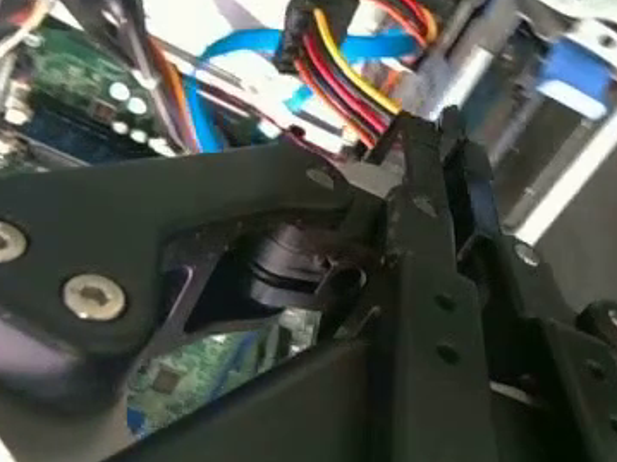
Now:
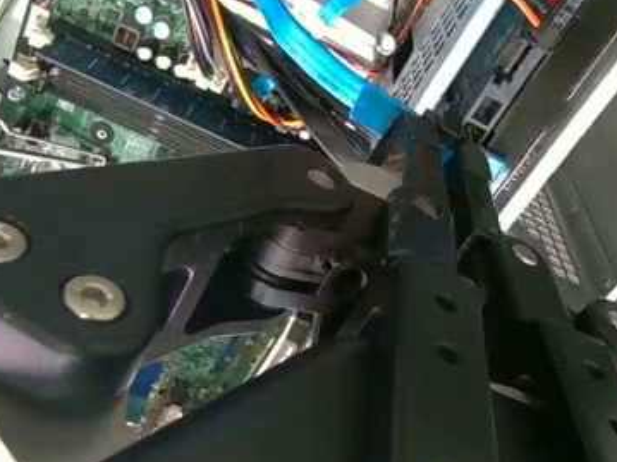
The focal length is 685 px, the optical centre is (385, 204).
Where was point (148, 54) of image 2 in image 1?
[124, 128]
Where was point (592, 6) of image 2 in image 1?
[532, 133]
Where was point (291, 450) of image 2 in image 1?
on the gripper
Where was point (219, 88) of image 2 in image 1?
hidden
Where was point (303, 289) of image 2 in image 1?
on the gripper
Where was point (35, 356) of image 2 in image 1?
on the gripper
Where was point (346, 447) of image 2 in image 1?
on the gripper
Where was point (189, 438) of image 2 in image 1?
on the gripper
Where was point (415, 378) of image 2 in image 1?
on the gripper
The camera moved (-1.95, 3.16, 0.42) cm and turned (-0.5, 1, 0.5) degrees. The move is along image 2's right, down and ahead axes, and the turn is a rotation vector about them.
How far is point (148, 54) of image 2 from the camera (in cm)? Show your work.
In image 1: (124, 128)
Lens distortion: small
With the camera's turn undone = (124, 128) rotated by (0.5, -1, -0.5) degrees = (109, 124)
Shift in y = 124 − 54 = 70 px
Pixels from centre = 124 − 204 = -80 px
Depth = (focal length × move down − pixels from centre × move ahead) ÷ shift = (685 × 3.16 − (-80) × 0.42) ÷ 70 = (2164.6 − (-33.6)) ÷ 70 = 2198.2 ÷ 70 = 31.4 cm
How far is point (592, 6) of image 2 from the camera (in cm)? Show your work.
In image 1: (532, 133)
Lens distortion: small
With the camera's turn undone = (532, 133) rotated by (0.5, -1, -0.5) degrees = (519, 126)
Shift in y = 126 − 6 = 120 px
Pixels from centre = 126 − 204 = -78 px
Depth = (focal length × move down − pixels from centre × move ahead) ÷ shift = (685 × 3.16 − (-78) × 0.42) ÷ 120 = (2164.6 − (-32.76)) ÷ 120 = 2197.36 ÷ 120 = 18.3 cm
